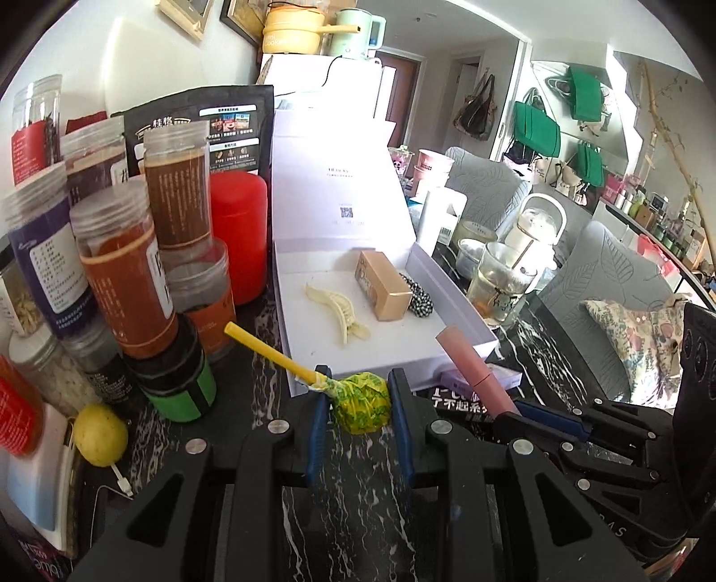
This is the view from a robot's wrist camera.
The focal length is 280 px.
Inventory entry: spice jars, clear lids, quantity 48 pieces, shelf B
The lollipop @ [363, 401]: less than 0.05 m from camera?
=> No
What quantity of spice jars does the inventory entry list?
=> The entry lists 48 pieces.
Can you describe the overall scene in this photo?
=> A cluttered dark table holds many jars on the left and a pale box with a few small items inside in the middle. Black gripper jaws in the foreground hold something with a yellow and green wrapper and a yellow stick. Behind the table are grey patterned chairs, a white kettle and hanging green bags.
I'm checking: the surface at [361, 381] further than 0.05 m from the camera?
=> Yes
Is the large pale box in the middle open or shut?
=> Open, with its lid raised
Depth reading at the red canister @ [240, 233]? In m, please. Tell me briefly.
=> The depth is 0.268 m.
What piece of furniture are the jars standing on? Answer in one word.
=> Table
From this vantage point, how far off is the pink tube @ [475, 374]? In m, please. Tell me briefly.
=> Looks like 0.150 m.
